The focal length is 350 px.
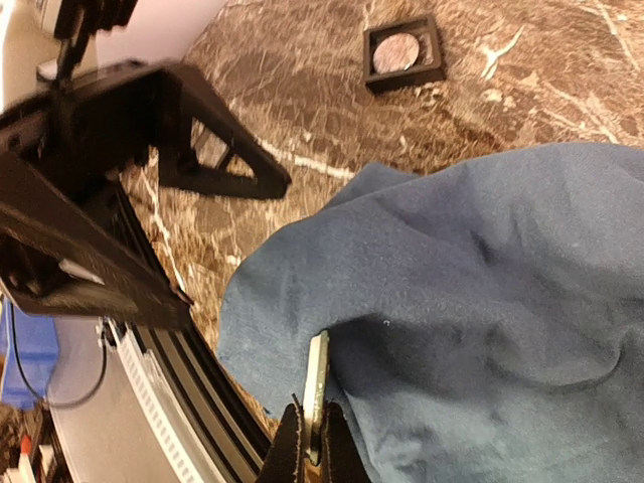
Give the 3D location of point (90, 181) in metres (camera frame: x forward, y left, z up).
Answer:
(0.126, 0.096, 0.026)

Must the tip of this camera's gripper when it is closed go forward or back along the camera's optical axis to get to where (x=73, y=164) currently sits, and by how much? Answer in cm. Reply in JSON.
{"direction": "forward", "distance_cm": 1.9}

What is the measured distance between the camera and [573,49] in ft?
0.63

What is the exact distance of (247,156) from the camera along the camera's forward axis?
0.473ft

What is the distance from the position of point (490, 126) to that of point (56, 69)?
26.4cm

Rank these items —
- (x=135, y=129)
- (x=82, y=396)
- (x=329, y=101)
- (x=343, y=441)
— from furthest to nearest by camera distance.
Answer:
(x=82, y=396), (x=329, y=101), (x=135, y=129), (x=343, y=441)

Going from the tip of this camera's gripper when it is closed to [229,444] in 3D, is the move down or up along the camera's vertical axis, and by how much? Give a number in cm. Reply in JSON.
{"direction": "down", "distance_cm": 13.9}

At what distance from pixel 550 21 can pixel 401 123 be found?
172 mm

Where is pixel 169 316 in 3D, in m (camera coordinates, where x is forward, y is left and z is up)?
(0.100, 0.045, -0.023)

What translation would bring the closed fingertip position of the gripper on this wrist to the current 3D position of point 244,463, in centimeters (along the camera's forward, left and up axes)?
(17.6, 6.4, -15.2)

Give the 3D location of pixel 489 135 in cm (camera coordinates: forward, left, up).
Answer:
(22.3, -13.0, 7.9)

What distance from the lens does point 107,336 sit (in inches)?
16.88

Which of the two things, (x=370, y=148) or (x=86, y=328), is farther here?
(x=86, y=328)

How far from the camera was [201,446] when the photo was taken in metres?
0.30

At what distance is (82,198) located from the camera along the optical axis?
125mm

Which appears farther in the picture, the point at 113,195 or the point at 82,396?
the point at 82,396

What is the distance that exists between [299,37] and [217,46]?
0.17 meters

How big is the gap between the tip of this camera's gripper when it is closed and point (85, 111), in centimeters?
13.1

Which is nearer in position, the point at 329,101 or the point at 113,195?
the point at 113,195

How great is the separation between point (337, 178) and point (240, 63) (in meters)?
0.24

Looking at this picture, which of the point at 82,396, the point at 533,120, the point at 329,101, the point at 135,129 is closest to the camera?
the point at 135,129

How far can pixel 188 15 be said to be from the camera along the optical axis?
468 millimetres

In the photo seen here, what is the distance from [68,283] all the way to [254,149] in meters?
0.09

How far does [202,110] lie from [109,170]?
51 mm

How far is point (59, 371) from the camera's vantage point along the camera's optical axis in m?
0.53

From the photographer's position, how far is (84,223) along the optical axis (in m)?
0.08

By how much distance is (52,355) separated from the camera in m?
0.52
